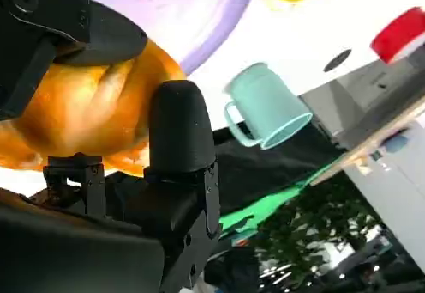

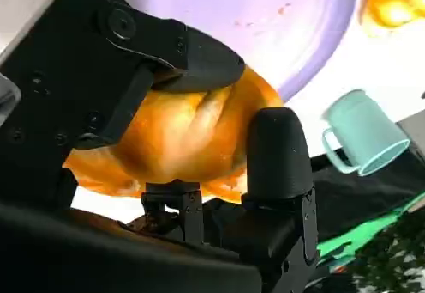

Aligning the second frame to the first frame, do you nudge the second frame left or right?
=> left
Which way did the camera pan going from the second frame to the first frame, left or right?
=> right
